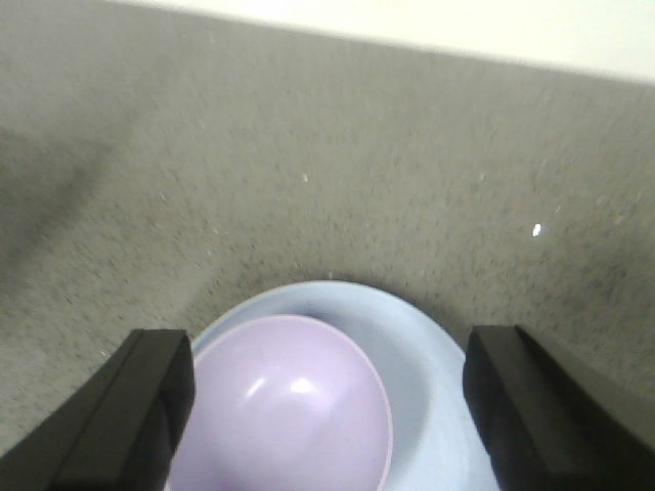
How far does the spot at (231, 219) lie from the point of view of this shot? 17.8 inches.
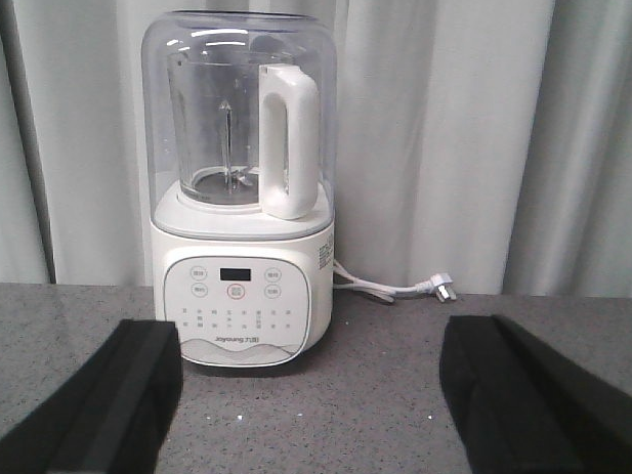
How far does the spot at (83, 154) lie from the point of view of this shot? 25.3 inches.
